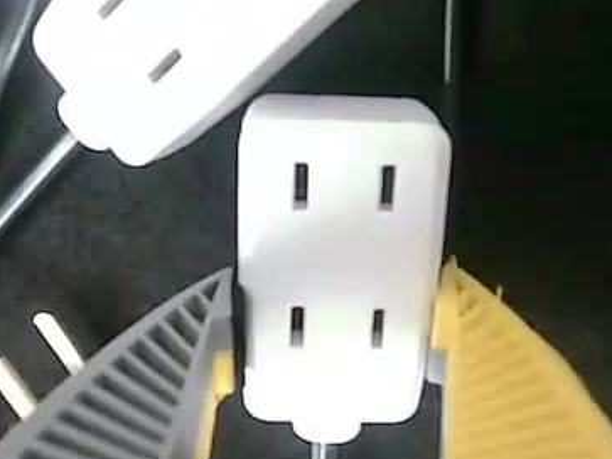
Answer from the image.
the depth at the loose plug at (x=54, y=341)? Approximately 14.8 cm.
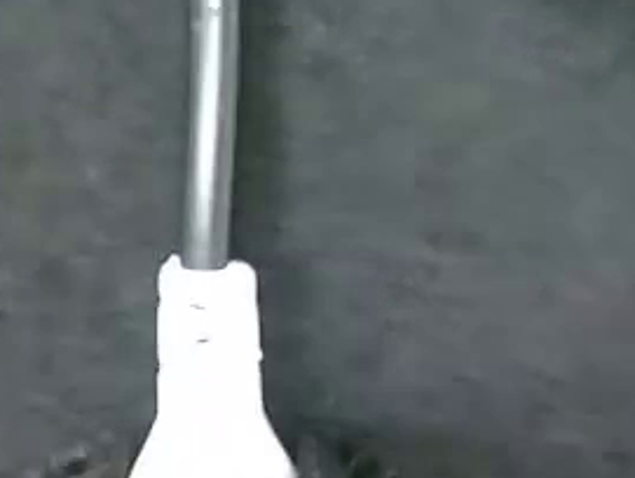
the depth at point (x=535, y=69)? Approximately 11.0 cm.
